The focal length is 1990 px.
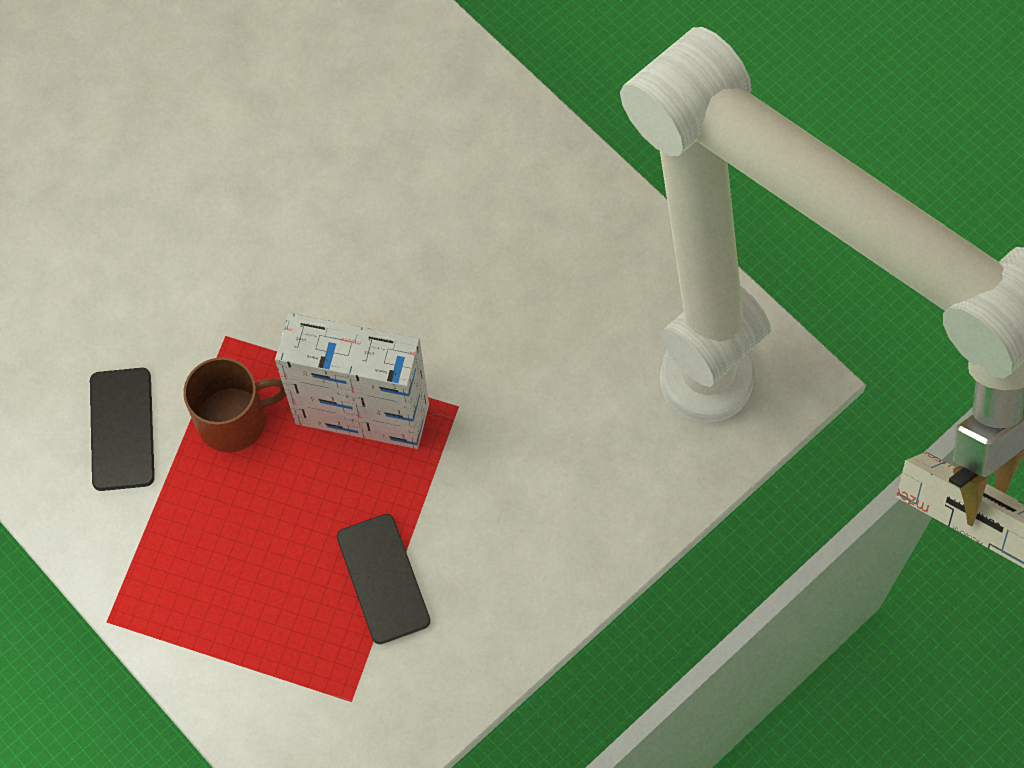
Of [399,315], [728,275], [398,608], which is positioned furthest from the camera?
[399,315]

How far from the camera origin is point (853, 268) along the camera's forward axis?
10.784 ft

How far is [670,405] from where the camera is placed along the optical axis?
8.182ft

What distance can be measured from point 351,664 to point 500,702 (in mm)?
184

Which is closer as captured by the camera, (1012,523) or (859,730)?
(1012,523)

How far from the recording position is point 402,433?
2.438m

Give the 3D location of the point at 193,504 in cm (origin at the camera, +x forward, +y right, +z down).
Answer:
(245.6, -39.2, 14.8)

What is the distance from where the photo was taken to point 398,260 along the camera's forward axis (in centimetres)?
257.9

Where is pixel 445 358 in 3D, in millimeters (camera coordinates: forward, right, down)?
(2527, -84, -32)

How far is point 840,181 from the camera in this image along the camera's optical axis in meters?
1.940

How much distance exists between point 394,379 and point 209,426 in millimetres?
262

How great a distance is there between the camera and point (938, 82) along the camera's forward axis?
11.210 ft

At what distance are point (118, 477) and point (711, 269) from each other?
0.793 m

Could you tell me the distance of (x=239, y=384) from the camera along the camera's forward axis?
2492 mm

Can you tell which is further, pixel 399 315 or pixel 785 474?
pixel 785 474

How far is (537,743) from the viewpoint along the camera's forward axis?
2998 mm

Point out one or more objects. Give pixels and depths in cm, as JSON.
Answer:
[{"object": "box", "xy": [353, 380], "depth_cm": 230.7}]

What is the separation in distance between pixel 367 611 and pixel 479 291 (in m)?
0.446
